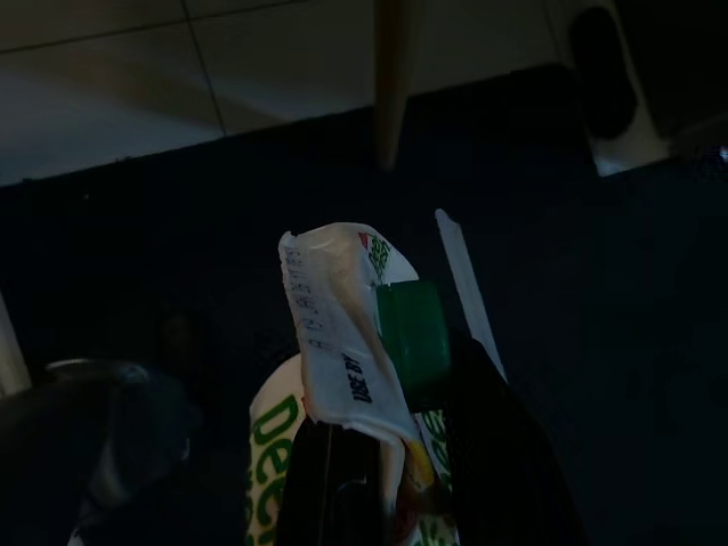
Of the white carton at (x=339, y=331) and the surface at (x=463, y=230), the camera is closer to the white carton at (x=339, y=331).
Of the green cap at (x=409, y=331) and the surface at (x=234, y=84), the camera is closer to the green cap at (x=409, y=331).
Of the surface at (x=258, y=104) and the surface at (x=316, y=388), the camera is closer to the surface at (x=316, y=388).
Of the surface at (x=467, y=309) and the surface at (x=328, y=407), the camera is closer to the surface at (x=328, y=407).
The surface at (x=439, y=325) lies at roughly 3 inches from the camera.
Measured in 3D, the distance from the white carton at (x=339, y=331) to the surface at (x=258, y=104) is 27 inches.
